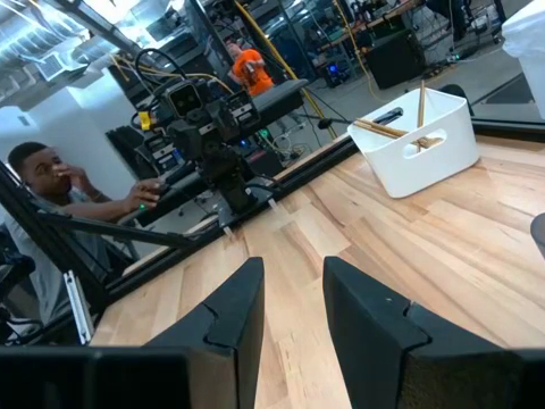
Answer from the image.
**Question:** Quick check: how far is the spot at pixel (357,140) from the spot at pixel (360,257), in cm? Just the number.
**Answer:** 25.0

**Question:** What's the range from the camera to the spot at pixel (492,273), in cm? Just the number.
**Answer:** 31.3

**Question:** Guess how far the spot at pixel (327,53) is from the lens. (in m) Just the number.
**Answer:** 5.153

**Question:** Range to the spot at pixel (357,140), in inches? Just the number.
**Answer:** 24.3

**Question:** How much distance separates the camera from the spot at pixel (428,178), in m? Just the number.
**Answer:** 0.485

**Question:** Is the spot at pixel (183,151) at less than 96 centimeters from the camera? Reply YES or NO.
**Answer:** YES

